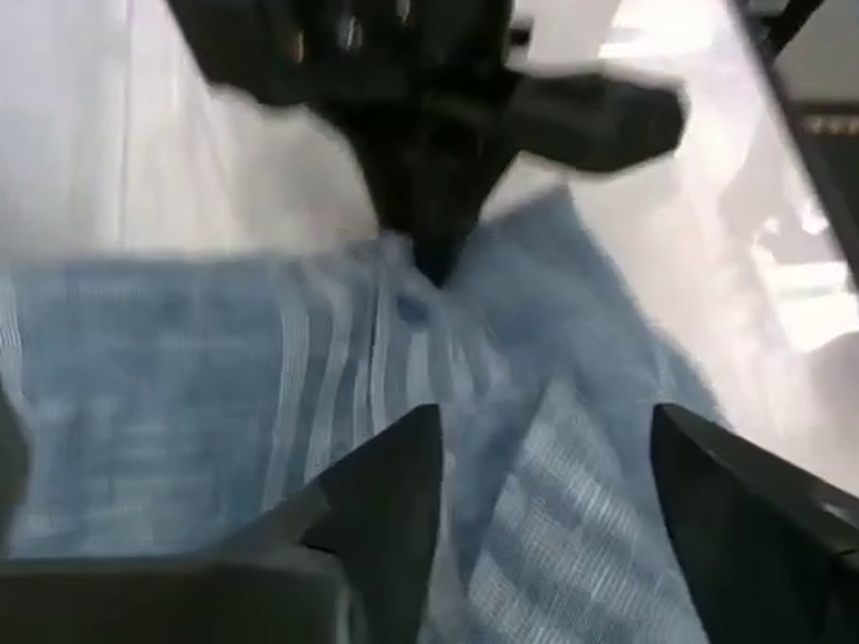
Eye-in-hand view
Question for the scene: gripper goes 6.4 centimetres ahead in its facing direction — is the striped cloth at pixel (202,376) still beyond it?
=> yes
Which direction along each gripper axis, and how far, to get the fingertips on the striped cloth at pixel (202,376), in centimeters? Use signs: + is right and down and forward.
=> [-11.6, 3.7, 10.8]
